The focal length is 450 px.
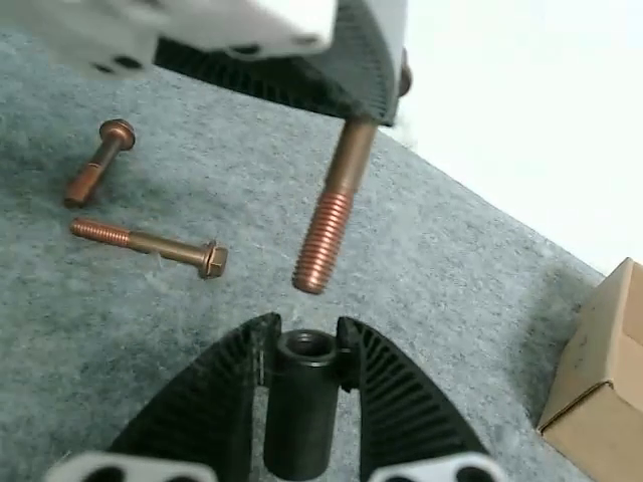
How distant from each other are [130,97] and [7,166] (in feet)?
0.382

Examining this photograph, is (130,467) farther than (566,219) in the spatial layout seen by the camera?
No

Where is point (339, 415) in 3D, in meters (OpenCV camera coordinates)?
(0.003, 0.076, 0.200)

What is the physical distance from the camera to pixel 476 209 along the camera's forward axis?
0.401 m

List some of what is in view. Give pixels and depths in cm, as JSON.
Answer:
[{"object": "held sleeve", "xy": [302, 403], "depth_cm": 11.4}]

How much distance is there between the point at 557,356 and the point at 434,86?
257 millimetres

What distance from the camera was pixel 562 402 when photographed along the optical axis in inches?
8.95

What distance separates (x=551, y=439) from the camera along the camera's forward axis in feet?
0.754

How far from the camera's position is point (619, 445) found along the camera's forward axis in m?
0.210

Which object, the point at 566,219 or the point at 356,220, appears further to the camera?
the point at 566,219

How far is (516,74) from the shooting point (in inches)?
14.99

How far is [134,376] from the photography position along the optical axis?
0.590ft

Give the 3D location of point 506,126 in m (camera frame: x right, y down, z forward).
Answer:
(0.152, -0.102, 0.399)

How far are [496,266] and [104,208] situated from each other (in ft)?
0.879

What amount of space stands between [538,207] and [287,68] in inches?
13.95

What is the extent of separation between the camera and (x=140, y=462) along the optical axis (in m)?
0.069

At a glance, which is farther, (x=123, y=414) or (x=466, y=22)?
(x=466, y=22)

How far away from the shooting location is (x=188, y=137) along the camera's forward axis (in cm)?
32.3
